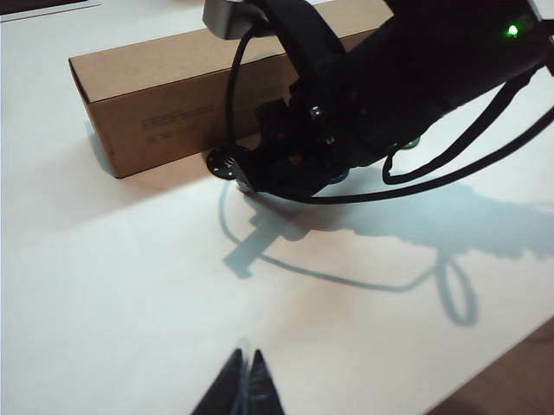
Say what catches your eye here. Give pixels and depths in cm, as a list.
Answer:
- chip (223, 161): 31.6 cm
- box (165, 96): 27.5 cm

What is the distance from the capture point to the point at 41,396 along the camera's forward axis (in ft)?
0.659

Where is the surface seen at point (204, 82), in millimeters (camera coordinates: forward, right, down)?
(284, -57, -91)

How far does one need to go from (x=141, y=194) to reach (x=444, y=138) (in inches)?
10.27

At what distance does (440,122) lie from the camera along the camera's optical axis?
0.368m

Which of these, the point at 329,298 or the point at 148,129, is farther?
the point at 148,129

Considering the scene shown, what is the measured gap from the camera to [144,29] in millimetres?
452

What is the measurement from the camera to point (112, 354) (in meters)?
0.217

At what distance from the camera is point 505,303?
0.816 feet

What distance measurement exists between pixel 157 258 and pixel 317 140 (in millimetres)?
129

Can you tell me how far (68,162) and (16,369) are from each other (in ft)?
0.524

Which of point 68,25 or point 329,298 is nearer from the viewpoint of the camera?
point 329,298

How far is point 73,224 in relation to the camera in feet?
0.890

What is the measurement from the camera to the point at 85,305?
0.767 ft

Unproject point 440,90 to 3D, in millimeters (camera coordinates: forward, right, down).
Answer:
(177, 70, -53)

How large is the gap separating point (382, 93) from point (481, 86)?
1.69 inches

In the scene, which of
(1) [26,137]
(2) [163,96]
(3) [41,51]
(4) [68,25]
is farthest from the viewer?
(4) [68,25]

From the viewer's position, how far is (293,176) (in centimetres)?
23.1
